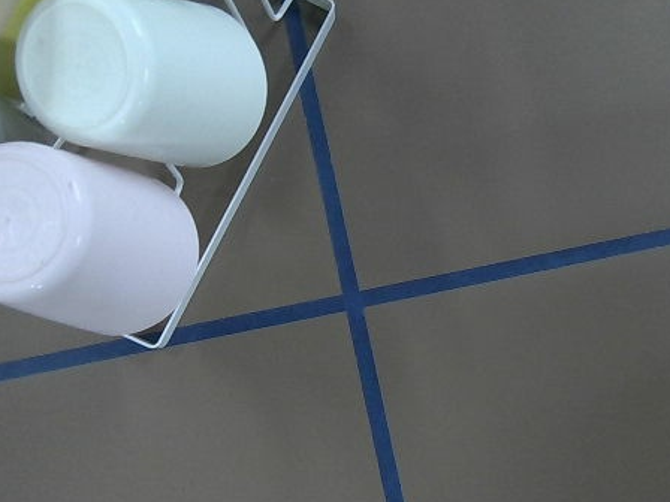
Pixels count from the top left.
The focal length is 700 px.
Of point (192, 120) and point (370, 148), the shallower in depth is point (192, 120).
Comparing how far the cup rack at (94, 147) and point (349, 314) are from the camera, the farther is point (349, 314).
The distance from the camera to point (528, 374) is 0.389 metres.
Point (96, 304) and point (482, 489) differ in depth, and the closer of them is point (96, 304).
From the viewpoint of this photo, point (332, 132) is 0.415 metres away.
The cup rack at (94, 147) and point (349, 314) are 0.178 metres apart.
